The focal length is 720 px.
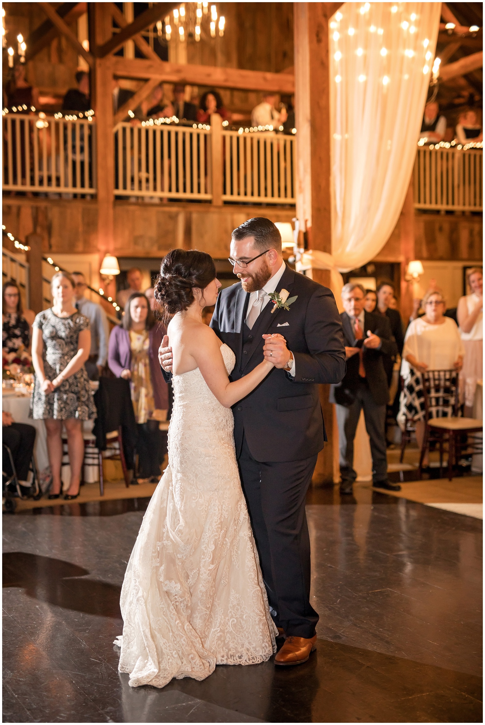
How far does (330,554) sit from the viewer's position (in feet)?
13.5

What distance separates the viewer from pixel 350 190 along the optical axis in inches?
234

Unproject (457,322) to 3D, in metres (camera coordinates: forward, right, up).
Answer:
(8.27, 2.48, 0.47)

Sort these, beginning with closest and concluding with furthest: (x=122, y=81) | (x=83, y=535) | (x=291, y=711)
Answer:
(x=291, y=711), (x=83, y=535), (x=122, y=81)

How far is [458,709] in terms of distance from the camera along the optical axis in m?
2.41

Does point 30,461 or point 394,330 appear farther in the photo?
point 394,330

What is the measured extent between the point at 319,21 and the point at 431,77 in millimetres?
5039

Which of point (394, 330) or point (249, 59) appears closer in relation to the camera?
point (394, 330)

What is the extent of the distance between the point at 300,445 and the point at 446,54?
36.8 ft

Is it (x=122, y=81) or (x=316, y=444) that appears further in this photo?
(x=122, y=81)

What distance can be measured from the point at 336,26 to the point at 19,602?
4944 mm

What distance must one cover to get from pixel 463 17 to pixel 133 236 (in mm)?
7439

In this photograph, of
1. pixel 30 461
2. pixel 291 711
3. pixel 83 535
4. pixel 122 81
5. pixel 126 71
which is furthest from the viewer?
pixel 122 81

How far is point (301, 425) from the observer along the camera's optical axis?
9.09 ft

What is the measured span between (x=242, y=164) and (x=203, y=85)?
1699 mm

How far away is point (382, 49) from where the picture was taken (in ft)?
18.8

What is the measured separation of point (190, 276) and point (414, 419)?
4215 mm

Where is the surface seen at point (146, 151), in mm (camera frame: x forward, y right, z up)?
(10703, -1443, 3152)

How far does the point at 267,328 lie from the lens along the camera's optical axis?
284 cm

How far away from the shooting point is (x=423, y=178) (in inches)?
472

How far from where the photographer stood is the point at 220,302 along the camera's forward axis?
10.2 feet

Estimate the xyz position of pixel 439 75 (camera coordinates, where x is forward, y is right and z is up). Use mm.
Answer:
(11367, 3135, 4560)

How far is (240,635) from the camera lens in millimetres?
2730
